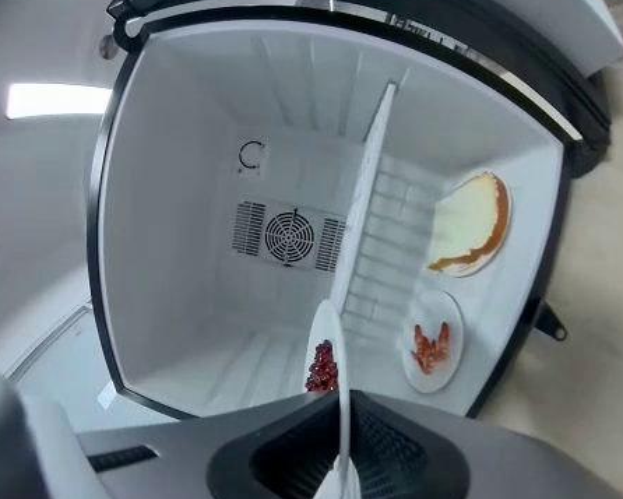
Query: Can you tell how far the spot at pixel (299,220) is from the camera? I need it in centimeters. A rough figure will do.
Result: About 35 centimeters
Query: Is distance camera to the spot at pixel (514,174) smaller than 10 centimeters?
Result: No
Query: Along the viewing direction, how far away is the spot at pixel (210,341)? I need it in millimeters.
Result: About 304 millimeters
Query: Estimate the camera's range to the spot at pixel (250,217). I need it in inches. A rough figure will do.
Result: About 14 inches
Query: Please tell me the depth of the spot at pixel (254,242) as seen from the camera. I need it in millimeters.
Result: About 369 millimeters
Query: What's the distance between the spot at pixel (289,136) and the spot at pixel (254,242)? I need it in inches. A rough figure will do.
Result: About 7 inches
